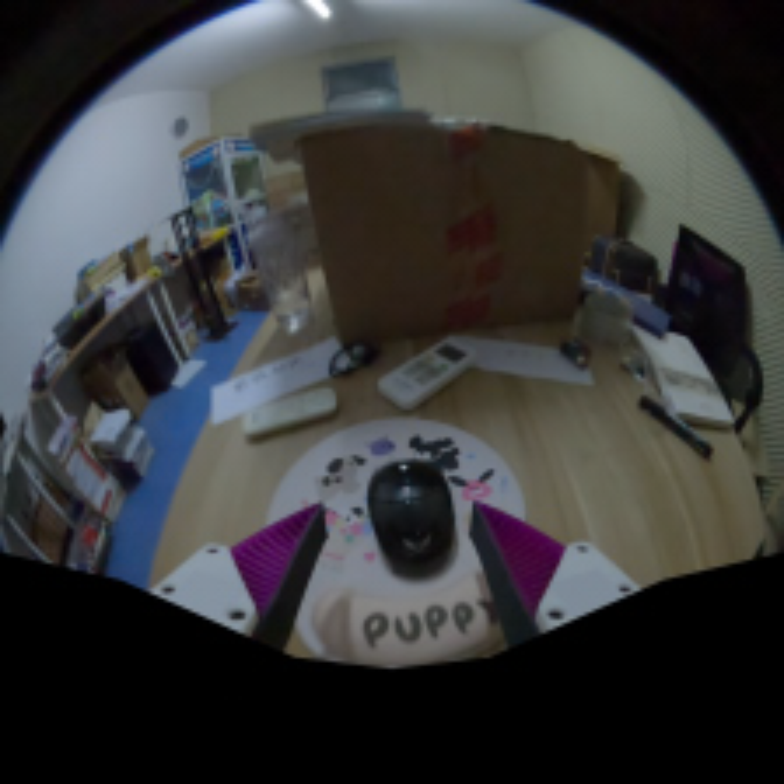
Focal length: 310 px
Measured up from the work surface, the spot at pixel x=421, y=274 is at 10.4cm.
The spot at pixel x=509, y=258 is 11.7cm above the work surface.
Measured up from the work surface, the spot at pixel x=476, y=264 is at 11.0cm.
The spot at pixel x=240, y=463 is 0.0cm above the work surface.
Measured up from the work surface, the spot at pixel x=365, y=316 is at 5.0cm.
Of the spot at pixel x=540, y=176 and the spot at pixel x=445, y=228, the spot at pixel x=540, y=176 is higher.
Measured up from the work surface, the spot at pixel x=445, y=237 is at 15.3cm.
